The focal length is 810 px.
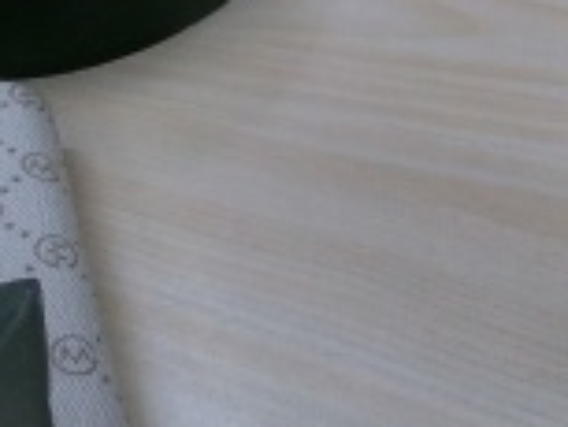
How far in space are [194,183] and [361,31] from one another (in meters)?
0.063

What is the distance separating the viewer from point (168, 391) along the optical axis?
16.0 cm

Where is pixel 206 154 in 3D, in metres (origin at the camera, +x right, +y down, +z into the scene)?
(-0.019, -0.014, 0.197)

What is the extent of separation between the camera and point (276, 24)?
0.730ft

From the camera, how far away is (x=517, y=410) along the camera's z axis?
149 mm

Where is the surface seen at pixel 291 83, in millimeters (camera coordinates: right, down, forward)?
(2, -33, 208)

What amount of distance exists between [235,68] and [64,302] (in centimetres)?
9.0

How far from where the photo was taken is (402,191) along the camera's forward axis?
0.183 meters

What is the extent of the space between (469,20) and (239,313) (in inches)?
4.01

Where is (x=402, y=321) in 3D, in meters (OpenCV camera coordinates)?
(0.024, 0.022, 0.164)

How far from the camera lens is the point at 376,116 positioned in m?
0.198

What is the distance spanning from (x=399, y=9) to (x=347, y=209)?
68 millimetres

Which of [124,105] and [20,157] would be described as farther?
[124,105]

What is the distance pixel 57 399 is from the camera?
0.440ft

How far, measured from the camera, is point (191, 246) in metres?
0.181

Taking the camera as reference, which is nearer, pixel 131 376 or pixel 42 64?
pixel 131 376

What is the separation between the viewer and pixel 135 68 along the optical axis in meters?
0.219

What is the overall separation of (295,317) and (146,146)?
0.205 ft

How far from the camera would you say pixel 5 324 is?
0.084 meters
